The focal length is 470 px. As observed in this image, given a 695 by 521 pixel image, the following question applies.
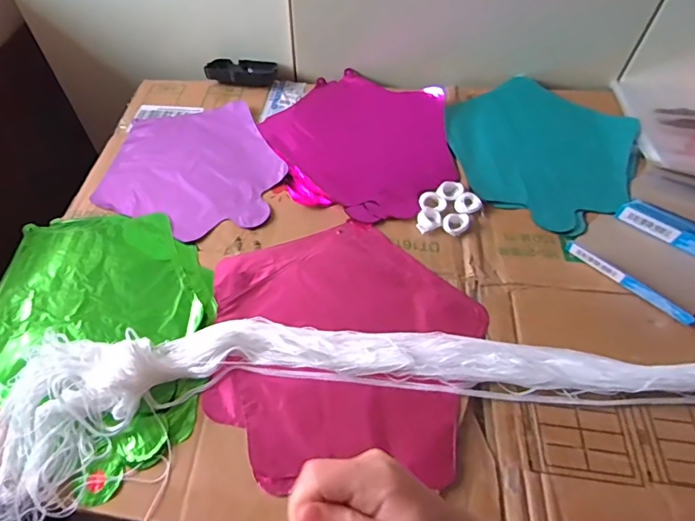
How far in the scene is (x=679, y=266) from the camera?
22.62 inches

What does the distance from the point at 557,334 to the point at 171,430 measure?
0.369m

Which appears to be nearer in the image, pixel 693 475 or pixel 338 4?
pixel 693 475

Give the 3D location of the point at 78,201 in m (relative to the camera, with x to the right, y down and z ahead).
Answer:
(-0.349, -0.076, 0.562)

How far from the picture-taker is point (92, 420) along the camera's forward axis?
40.7 cm

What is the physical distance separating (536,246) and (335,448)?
304 millimetres

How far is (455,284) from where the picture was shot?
0.515m

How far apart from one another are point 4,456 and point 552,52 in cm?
82.0

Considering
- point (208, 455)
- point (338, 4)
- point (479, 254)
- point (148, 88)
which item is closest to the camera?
point (208, 455)

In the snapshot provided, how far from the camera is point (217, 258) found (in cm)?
51.3

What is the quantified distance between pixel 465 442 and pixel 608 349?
0.170 metres

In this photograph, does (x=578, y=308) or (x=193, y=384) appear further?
(x=578, y=308)

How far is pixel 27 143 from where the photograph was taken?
86.3cm

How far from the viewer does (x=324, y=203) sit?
21.98 inches

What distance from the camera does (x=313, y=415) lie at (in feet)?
1.402

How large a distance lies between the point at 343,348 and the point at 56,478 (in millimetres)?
267

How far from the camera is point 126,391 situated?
15.98 inches

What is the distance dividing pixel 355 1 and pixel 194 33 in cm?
25.4

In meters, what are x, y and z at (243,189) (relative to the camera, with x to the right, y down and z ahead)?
(-0.132, -0.090, 0.571)

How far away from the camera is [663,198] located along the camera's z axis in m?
0.601

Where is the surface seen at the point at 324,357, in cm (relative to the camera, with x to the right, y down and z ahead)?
(-2.5, 8.5, 44.0)

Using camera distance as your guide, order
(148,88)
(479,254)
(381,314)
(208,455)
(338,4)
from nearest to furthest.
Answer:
(208,455) < (381,314) < (479,254) < (338,4) < (148,88)

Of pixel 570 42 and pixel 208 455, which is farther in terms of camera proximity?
pixel 570 42
